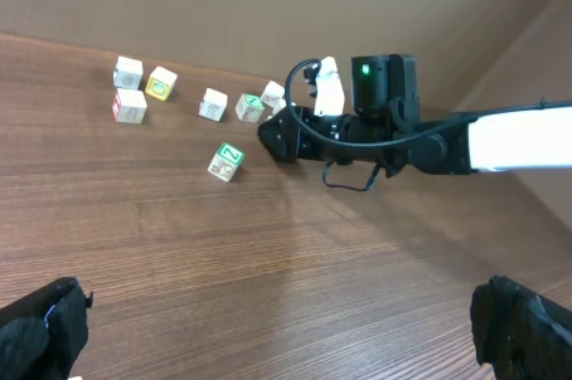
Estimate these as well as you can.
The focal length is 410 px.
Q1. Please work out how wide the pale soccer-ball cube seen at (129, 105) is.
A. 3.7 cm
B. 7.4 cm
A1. A.

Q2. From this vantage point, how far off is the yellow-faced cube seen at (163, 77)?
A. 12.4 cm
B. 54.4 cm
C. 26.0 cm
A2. B.

